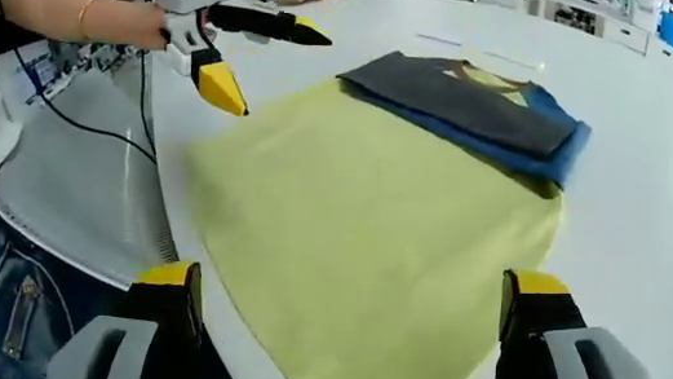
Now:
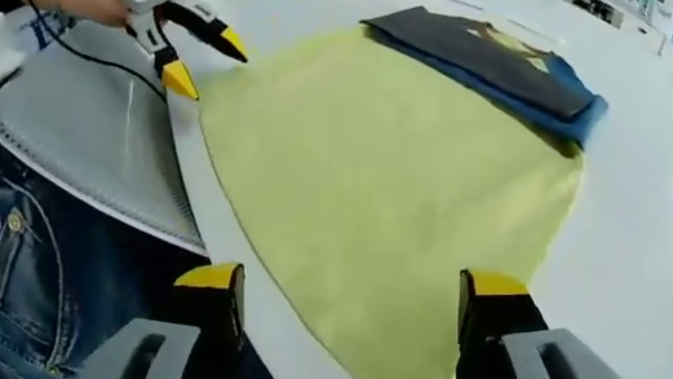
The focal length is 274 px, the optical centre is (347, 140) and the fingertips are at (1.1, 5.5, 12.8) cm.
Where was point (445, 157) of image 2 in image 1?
[416, 216]
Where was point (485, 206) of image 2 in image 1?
[459, 261]
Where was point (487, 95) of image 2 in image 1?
[461, 143]
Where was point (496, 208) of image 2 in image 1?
[471, 263]
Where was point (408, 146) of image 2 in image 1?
[380, 208]
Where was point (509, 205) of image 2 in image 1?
[483, 258]
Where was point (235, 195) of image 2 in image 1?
[221, 262]
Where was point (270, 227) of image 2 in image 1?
[253, 293]
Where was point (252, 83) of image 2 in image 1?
[234, 148]
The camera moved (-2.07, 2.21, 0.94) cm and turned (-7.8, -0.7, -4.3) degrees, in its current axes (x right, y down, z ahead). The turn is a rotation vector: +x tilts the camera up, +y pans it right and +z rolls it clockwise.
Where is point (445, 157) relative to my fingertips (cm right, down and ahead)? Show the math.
Same point in image 1: (416, 216)
Lens distortion: small
Corrected for the turn = (416, 216) rotated by (7.8, 0.7, 4.3) degrees = (413, 182)
Disparity in x = 413 - 445 = -32 px
Pixels from centre = 413 - 347 = 66 px
Depth = (focal length * move right - pixels from centre * move ahead) / disparity = (274 * (-2.07) - 66 * 0.94) / (-32) = (-567.18 - 62.04) / (-32) = -629.22 / (-32) = 19.7 cm
Right of the camera ~ 7.4 cm
Down from the camera ~ 1.2 cm
Offset = (right, down, depth) - fingertips = (7.4, 1.2, 19.7) - (1.1, 5.5, 12.8) = (6.3, -4.3, 6.9) cm
Is that point where the fingertips would close? no
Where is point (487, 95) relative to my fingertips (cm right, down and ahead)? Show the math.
Same point in image 1: (461, 143)
Lens distortion: too large to triangulate
Depth ~ 24.6 cm
Right of the camera ~ 14.1 cm
Down from the camera ~ -4.6 cm
Offset = (right, down, depth) - fingertips = (14.1, -4.6, 24.6) - (1.1, 5.5, 12.8) = (13.0, -10.1, 11.8) cm
Is that point where the fingertips would close? no
